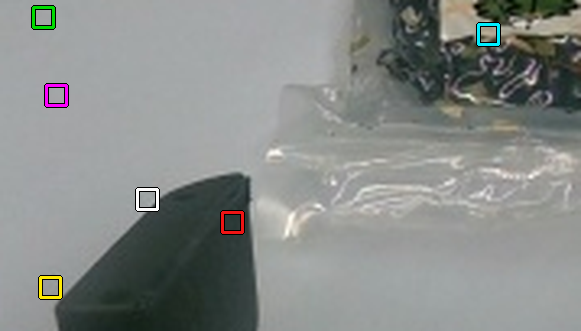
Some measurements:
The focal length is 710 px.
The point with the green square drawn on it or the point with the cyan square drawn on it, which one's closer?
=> the point with the cyan square drawn on it
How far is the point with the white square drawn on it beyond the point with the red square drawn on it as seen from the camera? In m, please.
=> roughly 0.114 metres
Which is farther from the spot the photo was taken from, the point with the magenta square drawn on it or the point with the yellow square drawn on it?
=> the point with the magenta square drawn on it
